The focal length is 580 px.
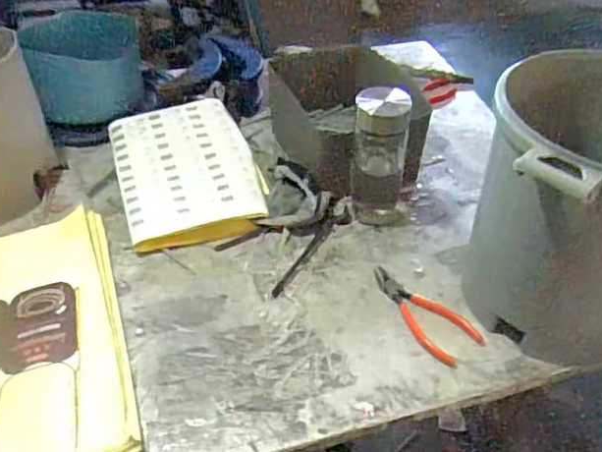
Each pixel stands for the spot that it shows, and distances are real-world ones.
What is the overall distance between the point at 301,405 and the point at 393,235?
28.6 cm

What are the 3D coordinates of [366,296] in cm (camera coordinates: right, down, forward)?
(8.0, 8.5, 70.8)

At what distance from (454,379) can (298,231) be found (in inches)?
11.21

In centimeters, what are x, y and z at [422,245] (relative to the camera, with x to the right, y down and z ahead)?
(16.4, 2.6, 78.3)

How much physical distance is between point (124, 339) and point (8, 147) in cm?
35.2

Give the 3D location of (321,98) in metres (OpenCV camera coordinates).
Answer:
(0.034, -0.210, 0.963)

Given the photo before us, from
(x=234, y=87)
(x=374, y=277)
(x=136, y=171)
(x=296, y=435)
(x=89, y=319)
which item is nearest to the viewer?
(x=296, y=435)

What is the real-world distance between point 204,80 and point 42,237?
16.62 inches

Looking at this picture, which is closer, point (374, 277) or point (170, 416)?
point (170, 416)

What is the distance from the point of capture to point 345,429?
58.0 cm

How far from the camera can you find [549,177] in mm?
465

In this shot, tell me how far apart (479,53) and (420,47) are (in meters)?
1.242

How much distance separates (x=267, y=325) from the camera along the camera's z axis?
67.8 centimetres

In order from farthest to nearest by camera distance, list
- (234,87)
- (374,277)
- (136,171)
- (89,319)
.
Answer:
(234,87), (136,171), (374,277), (89,319)

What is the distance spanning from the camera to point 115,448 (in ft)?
1.826

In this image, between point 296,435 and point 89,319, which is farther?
point 89,319

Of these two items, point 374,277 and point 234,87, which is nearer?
point 374,277

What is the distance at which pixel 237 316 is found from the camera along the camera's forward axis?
2.254 feet

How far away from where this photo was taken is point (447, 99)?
3.531ft

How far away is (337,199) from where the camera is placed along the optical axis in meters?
0.827

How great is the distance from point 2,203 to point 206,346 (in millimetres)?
397

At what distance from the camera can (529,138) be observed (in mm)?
499

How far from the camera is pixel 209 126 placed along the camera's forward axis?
3.032 ft
